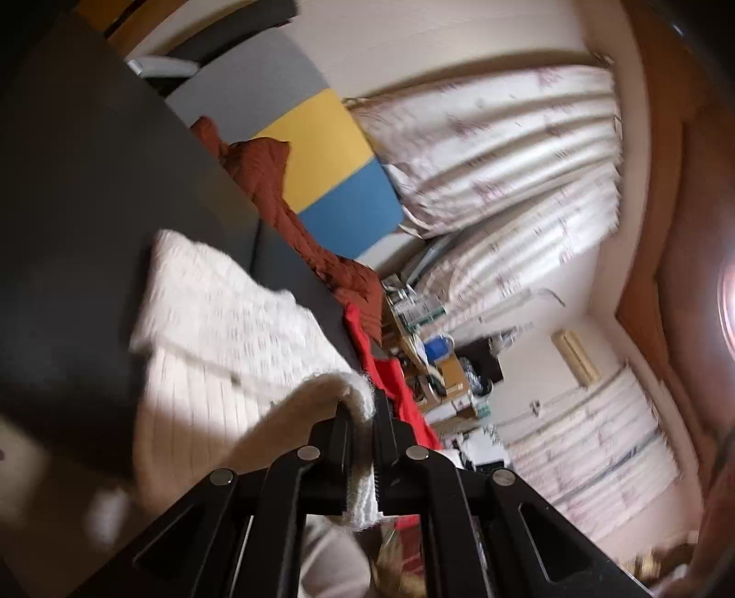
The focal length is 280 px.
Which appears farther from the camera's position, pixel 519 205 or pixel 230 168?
pixel 519 205

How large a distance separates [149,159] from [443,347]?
2.319m

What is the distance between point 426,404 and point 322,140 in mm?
1953

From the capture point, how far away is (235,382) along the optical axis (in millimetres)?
257

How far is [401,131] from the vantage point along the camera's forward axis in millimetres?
1060

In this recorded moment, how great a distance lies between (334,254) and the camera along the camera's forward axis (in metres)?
1.258

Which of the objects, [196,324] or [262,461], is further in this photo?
[196,324]

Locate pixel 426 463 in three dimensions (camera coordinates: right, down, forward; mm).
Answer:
(19, 41, 73)

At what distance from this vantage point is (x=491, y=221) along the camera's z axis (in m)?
1.528

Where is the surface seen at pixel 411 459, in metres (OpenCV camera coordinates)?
(0.015, 0.041, 0.075)

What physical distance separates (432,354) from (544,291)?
4.212ft

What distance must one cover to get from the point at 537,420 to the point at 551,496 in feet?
2.982

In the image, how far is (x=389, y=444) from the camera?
0.086m

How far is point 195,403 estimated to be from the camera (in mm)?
200

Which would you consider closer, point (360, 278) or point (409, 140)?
point (360, 278)

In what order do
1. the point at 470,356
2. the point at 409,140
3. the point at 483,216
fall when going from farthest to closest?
1. the point at 470,356
2. the point at 483,216
3. the point at 409,140

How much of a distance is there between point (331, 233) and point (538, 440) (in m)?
2.931

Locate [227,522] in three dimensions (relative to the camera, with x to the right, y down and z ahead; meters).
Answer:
(-0.034, 0.050, 0.051)

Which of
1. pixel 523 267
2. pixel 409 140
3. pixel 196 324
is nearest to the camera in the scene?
pixel 196 324

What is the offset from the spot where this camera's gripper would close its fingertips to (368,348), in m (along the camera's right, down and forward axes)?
(0.018, 0.038, 0.618)

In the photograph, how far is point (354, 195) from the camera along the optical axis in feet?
3.785

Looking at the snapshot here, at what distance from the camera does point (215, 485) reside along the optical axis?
62mm

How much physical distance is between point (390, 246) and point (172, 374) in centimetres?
160.7

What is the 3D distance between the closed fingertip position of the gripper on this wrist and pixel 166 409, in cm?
15.8

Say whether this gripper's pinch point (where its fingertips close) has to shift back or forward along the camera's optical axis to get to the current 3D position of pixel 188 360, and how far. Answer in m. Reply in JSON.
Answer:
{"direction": "forward", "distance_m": 0.085}

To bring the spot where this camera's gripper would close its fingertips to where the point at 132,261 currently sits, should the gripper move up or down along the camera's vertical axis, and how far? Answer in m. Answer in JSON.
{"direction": "up", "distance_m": 0.092}

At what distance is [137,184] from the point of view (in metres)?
0.231
